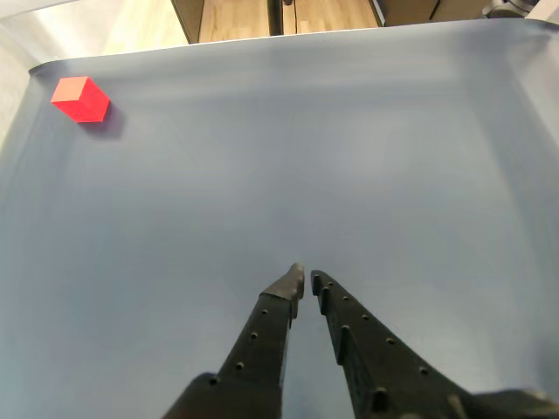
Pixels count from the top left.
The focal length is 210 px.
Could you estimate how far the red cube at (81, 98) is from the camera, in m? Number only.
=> 0.197
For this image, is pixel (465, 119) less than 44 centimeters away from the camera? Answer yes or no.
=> Yes
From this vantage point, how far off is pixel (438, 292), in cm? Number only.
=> 15.3
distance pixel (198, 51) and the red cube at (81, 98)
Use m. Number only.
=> 0.124
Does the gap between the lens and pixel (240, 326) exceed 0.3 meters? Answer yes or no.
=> No
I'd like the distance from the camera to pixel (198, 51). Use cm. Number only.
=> 23.1
